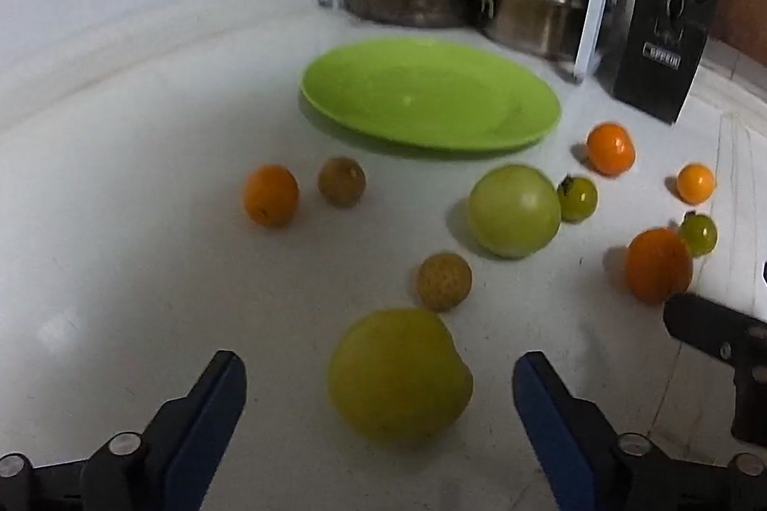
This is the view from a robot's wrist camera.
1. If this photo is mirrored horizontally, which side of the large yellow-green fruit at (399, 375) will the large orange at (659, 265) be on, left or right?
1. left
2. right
1. left
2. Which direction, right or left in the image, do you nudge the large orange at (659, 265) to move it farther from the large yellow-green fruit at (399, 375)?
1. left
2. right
2. right
